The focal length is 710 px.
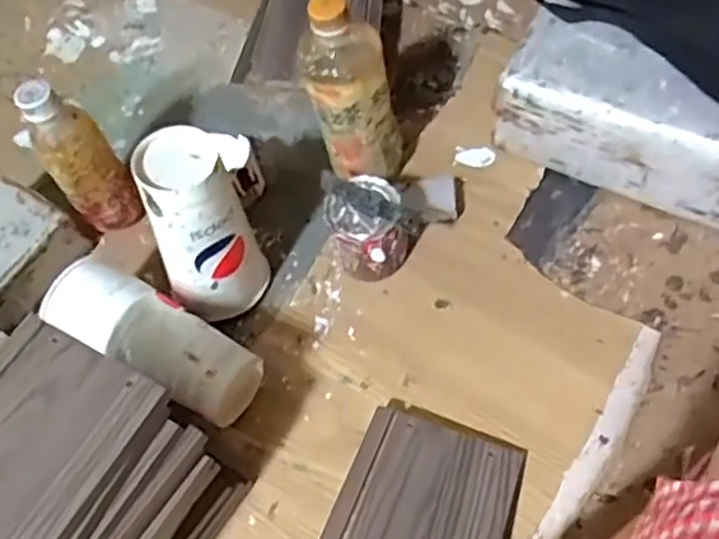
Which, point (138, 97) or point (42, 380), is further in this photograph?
point (138, 97)

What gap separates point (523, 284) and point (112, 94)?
0.507m

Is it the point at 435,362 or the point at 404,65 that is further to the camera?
the point at 404,65

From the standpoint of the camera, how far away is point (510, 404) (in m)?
0.559

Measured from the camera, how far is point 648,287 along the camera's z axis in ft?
1.982

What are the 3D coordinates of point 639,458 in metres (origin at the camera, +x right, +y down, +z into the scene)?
(0.209, 0.140, 0.524)

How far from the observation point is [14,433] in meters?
0.428

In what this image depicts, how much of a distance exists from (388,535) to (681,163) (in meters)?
0.378

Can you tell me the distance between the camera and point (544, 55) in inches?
24.74

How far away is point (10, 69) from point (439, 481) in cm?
67.4

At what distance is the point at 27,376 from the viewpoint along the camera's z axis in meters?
0.449

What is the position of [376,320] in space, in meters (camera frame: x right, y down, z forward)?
(0.015, 0.045, 0.625)

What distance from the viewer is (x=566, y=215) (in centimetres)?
66.2

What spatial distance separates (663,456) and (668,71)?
12.47 inches

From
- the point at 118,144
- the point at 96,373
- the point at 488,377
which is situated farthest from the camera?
the point at 118,144

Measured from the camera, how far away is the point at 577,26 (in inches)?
24.94

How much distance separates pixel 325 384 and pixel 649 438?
0.259 metres

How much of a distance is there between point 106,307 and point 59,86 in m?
0.383

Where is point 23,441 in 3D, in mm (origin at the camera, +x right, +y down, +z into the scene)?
(-196, 100, 425)

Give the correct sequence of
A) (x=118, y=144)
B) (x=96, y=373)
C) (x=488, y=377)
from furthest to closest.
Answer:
1. (x=118, y=144)
2. (x=488, y=377)
3. (x=96, y=373)

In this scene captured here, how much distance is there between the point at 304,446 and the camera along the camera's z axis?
57.2 cm

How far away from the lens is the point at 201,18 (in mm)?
852

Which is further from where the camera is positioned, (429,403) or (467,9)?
(467,9)
